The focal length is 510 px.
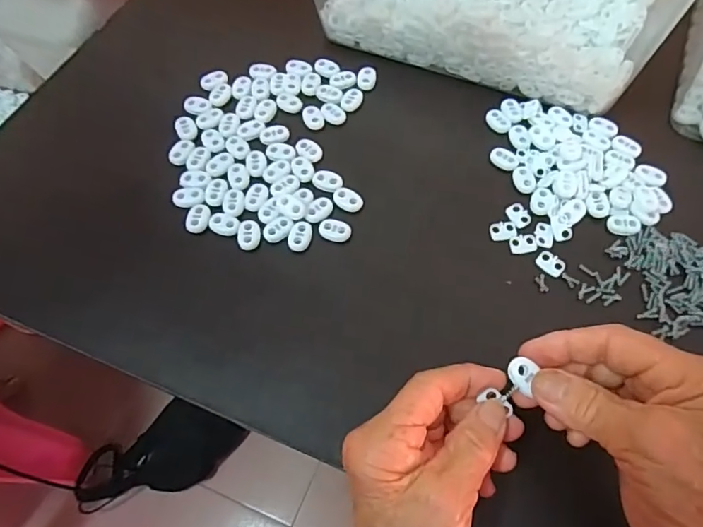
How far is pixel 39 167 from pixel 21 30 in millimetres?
388

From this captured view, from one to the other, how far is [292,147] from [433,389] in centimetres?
23.2

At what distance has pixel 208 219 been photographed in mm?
366

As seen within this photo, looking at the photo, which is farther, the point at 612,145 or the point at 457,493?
the point at 612,145

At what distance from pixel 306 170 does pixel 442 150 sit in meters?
0.105

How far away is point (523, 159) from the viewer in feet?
1.228

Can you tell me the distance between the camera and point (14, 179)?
40.5 cm

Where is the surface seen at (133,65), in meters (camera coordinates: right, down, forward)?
(-0.208, -0.191, 0.503)

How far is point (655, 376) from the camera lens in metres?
0.215

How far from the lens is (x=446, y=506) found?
0.207 metres

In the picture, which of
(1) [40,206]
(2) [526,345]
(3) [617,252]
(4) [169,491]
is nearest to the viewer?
(2) [526,345]

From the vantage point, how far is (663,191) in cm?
35.1

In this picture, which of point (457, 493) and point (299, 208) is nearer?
point (457, 493)

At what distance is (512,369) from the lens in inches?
9.85

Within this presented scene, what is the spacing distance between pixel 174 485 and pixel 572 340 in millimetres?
953

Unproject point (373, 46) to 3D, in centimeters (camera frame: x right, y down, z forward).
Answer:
(2.0, -18.7, 43.6)

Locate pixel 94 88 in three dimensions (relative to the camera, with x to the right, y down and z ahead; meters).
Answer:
(-0.231, -0.158, 0.475)

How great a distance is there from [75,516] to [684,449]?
1.112m

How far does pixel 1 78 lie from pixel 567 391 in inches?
34.08

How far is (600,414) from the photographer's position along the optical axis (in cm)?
21.9

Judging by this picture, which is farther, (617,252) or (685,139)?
(685,139)

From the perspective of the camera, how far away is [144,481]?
98.7cm

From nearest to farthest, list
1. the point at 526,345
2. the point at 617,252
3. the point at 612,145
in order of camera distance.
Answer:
the point at 526,345 → the point at 617,252 → the point at 612,145
